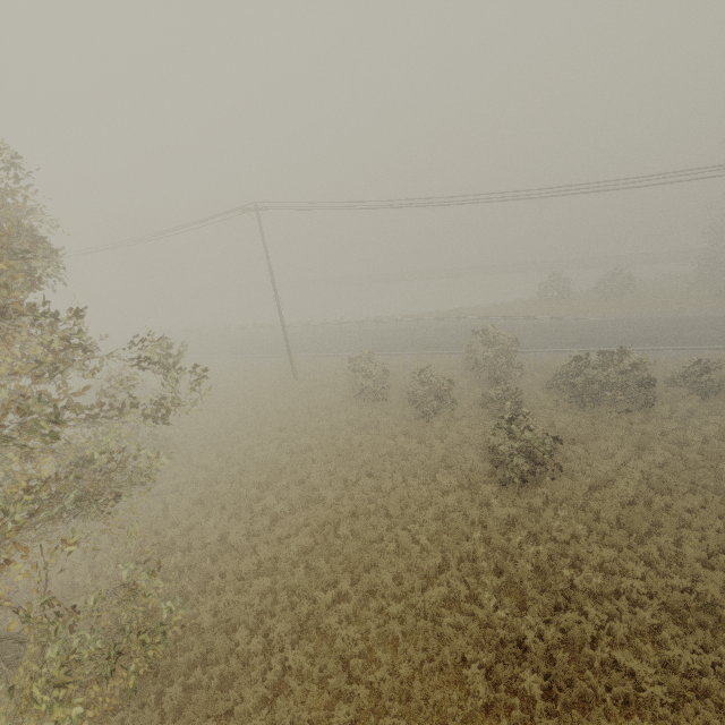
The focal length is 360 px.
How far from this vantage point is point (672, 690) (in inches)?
321

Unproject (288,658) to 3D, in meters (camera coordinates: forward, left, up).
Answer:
(9.71, 1.99, -7.94)

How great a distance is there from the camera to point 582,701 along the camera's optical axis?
823cm

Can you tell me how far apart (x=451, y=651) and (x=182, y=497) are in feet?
40.6

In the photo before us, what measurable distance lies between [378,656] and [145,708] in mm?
5905

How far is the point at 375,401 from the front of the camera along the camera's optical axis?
70.8 ft

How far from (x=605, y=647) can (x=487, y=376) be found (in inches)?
613

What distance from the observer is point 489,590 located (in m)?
10.4

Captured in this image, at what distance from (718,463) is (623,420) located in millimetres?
3626

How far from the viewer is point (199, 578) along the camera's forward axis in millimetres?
12047

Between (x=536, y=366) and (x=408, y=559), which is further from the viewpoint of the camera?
(x=536, y=366)

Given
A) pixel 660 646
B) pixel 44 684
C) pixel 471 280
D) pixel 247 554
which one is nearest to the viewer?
pixel 44 684

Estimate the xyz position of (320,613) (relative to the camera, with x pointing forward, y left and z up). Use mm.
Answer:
(10477, 1228, -7252)

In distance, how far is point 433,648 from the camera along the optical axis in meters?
9.59

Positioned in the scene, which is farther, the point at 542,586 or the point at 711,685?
the point at 542,586

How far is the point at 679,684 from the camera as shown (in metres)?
8.05

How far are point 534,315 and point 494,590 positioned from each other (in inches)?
1130

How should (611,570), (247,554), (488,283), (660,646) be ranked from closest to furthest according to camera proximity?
1. (660,646)
2. (611,570)
3. (247,554)
4. (488,283)

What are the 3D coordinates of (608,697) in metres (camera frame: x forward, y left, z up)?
(8.12, -5.52, -7.50)
